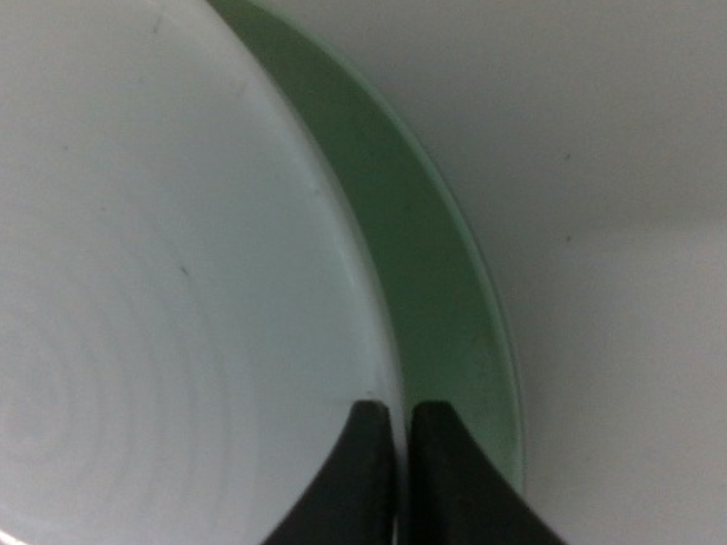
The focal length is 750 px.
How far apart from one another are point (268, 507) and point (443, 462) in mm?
52

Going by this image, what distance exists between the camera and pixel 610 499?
14.6 cm

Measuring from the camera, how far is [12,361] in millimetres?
149

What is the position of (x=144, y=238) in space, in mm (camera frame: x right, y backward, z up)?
(-39, -135, 6)

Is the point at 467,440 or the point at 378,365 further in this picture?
the point at 378,365

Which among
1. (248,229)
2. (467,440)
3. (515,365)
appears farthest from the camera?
(515,365)

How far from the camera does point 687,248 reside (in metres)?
0.139

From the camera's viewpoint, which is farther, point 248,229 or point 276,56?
point 276,56

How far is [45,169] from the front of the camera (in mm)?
139

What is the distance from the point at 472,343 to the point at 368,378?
0.031m

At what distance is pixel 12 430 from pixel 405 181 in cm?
9.5

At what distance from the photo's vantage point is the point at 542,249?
0.483 ft

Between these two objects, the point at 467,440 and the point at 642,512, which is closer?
the point at 467,440

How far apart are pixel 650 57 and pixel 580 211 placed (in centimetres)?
3.0

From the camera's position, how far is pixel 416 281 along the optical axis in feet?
0.523

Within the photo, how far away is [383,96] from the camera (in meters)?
0.159

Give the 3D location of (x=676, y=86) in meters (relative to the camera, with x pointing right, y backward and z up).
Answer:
(0.056, -0.138, 0.034)

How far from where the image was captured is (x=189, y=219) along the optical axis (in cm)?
13.2

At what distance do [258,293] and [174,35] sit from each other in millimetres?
46

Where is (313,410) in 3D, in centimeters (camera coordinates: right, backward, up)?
(-0.9, -13.2, -2.4)

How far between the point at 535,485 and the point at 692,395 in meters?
0.034

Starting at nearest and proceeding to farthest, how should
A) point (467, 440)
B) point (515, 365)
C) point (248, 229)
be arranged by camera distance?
point (467, 440) < point (248, 229) < point (515, 365)

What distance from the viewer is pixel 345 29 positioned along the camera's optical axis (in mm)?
162
